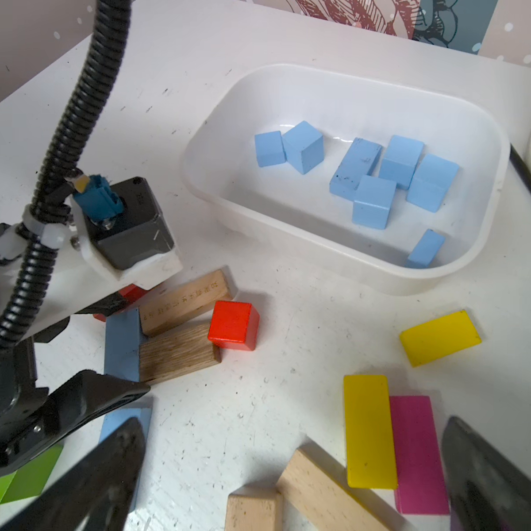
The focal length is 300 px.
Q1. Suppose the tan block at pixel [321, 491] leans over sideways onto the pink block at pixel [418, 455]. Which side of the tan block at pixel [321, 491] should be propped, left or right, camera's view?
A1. Right.

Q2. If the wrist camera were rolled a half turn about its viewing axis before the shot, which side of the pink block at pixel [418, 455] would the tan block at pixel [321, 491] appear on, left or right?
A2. Right.

